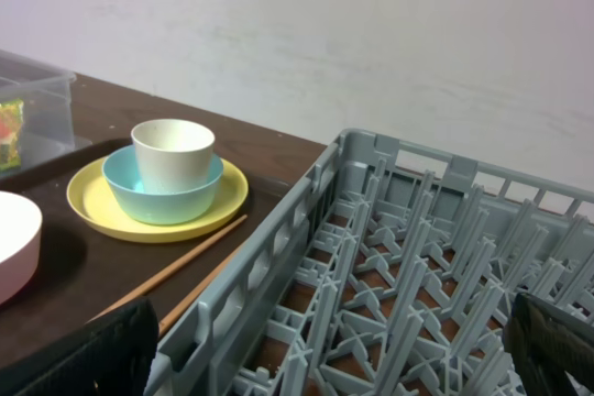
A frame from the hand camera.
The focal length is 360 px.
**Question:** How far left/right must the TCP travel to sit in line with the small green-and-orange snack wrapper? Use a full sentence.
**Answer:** In the left-right direction, the small green-and-orange snack wrapper is displaced from the claw by 33.2 cm to the left.

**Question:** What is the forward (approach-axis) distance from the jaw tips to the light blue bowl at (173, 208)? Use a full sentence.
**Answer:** The axial distance from the jaws to the light blue bowl at (173, 208) is 24.0 cm.

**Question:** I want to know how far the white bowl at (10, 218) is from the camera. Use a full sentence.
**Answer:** The depth of the white bowl at (10, 218) is 29.4 cm.

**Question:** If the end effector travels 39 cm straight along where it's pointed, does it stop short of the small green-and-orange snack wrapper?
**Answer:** no

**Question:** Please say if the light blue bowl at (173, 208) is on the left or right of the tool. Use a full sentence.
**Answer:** From the hand's current position, the light blue bowl at (173, 208) is to the left.

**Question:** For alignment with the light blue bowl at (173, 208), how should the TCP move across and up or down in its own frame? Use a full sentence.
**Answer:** The alignment correction needed for the light blue bowl at (173, 208) in the gripper frame is 15.1 cm to the left and 8.5 cm down.

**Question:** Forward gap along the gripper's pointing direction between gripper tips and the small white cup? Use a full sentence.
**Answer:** Only counting the approach direction, the small white cup is forward of the fingertip plane by 29.0 cm.

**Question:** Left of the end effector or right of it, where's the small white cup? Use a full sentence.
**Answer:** With respect to the fingers, the small white cup is located on the left.

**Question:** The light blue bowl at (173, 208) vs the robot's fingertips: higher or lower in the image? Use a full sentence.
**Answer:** The light blue bowl at (173, 208) is higher in the image.

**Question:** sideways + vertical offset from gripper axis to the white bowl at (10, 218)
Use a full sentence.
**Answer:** Aligning the claw with the white bowl at (10, 218) in the end effector's frame takes 26.4 cm to the left and 6.8 cm down.

